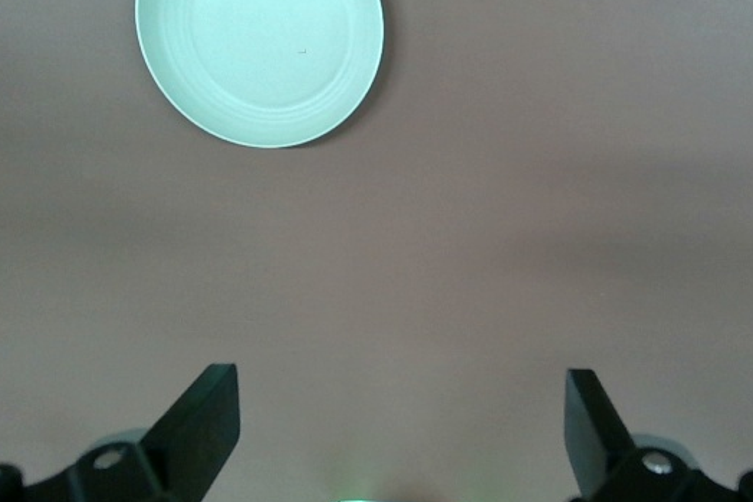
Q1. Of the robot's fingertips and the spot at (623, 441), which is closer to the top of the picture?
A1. the robot's fingertips

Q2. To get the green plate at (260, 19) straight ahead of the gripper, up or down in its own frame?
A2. up

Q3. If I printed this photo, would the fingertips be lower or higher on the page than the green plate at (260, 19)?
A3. lower

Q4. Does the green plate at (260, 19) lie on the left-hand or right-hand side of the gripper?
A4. left

